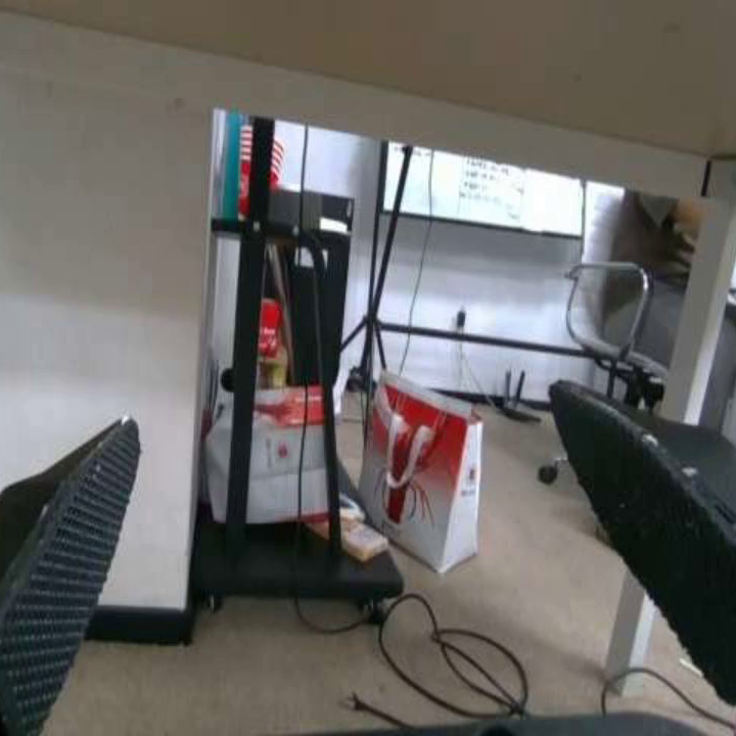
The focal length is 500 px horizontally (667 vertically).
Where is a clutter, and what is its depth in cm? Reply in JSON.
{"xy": [420, 471], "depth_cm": 122.4}
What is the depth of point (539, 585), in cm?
121.5
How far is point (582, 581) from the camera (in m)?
1.256
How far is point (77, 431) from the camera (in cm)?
78.5
